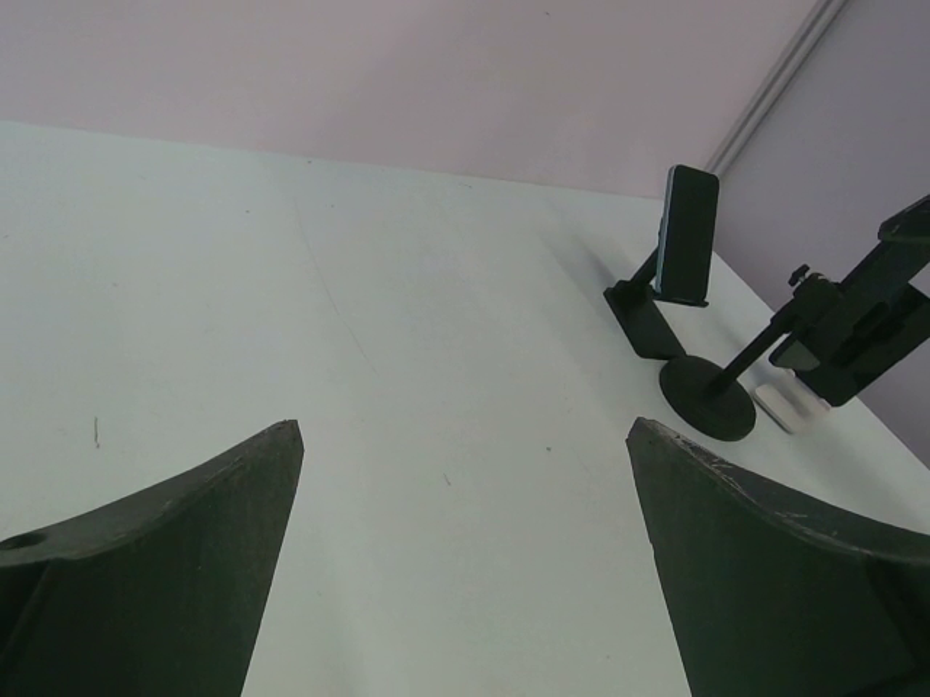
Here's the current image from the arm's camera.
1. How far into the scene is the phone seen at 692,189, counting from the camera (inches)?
approximately 24.6 inches
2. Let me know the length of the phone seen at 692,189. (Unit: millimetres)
approximately 147 millimetres
